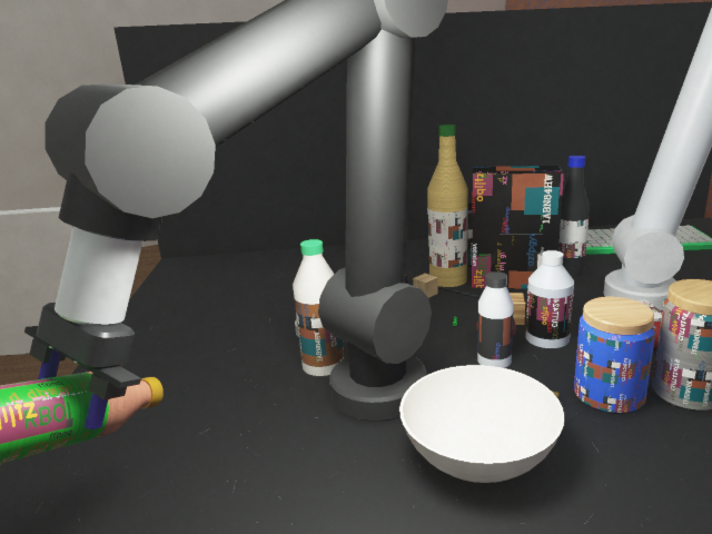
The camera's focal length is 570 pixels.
The vector from the bottle at (448, 215) to the cube at (426, 284) has a length of 13.4 cm.
The estimated distance from the jar at (696, 344) to point (557, 426) is 21.0 cm.
The estimated depth of point (483, 429) from the camera is 68.1 cm.
Comparing how far the bottle at (448, 215) and the jar at (696, 344) are from the camera, the farther is the bottle.
